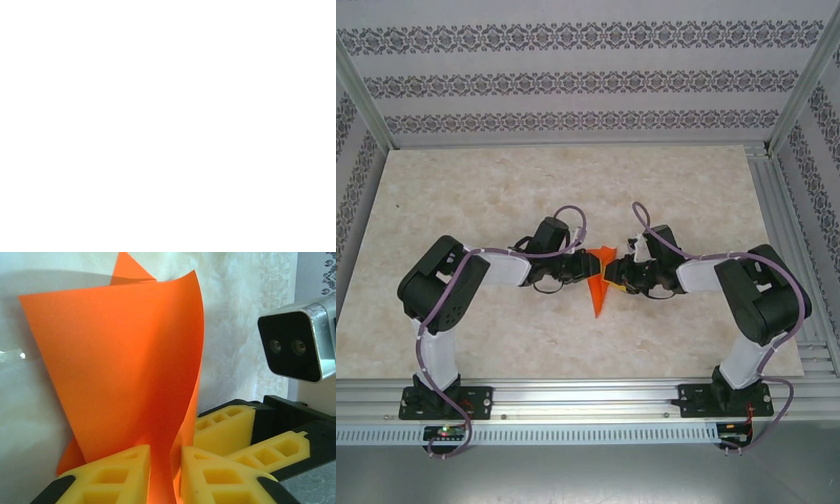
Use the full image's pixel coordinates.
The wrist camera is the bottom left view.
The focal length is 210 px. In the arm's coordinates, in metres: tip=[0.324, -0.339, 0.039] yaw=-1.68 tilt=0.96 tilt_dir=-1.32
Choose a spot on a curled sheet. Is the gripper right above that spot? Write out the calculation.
Curled sheet: at (126, 357)
Where the gripper would land: (132, 441)
Error right in the picture ≈ -0.008 m
Error up in the picture ≈ 0.043 m
Picture right, in the arm's axes = (cos(yaw), sin(yaw)) = (cos(-1.68), sin(-1.68)) = (-0.109, -0.994)
Picture up, in the arm's axes = (-sin(yaw), cos(yaw)) = (0.994, -0.109)
Move = error right × picture right + error up × picture up = -0.008 × (-0.109, -0.994) + 0.043 × (0.994, -0.109) = (0.044, 0.003) m
Target = tip + move = (0.324, -0.339) + (0.044, 0.003) = (0.368, -0.336) m
Distance to move = √(0.044² + 0.003²) = 0.044 m
Lined up (within 0.02 m)? 0.044 ≥ 0.02, so no
